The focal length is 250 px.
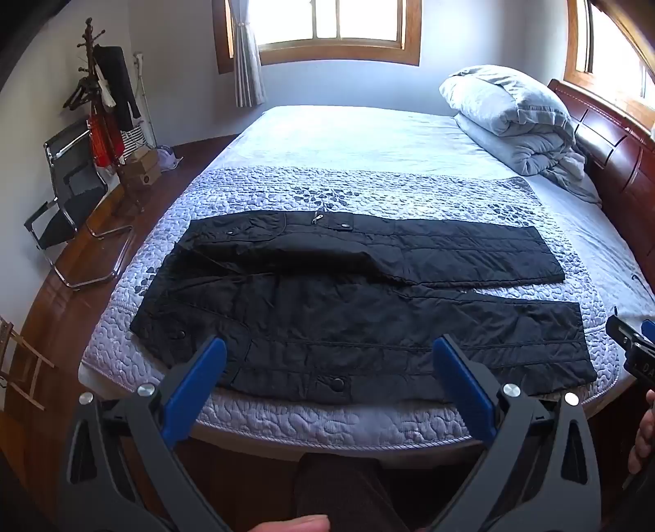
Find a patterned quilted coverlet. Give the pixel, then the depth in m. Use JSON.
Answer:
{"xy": [369, 192], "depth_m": 0.709}

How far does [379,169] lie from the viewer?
2.731 feet

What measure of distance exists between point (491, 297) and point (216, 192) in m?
0.817

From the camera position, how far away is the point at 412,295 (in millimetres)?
445

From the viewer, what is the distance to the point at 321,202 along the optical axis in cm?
66.5

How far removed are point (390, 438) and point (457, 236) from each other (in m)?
0.481

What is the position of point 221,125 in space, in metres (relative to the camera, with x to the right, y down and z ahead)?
(-1.078, -1.437, 2.025)

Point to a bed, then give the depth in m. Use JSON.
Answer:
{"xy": [369, 135], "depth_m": 1.072}

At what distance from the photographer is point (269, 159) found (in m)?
0.895

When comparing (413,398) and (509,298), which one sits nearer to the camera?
(413,398)

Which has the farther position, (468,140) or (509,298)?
(468,140)

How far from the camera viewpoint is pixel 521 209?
66.1 cm

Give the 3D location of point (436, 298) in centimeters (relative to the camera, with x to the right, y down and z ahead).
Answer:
(20.1, 5.6, 44.0)

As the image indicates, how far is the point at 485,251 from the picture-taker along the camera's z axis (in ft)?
1.712

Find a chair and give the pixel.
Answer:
[70, 192]

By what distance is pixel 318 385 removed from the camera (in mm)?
335

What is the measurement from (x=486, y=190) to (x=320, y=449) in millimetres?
909

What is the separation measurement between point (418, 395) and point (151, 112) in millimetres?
3102

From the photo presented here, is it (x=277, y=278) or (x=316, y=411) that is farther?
(x=277, y=278)

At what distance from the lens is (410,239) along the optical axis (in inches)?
21.84
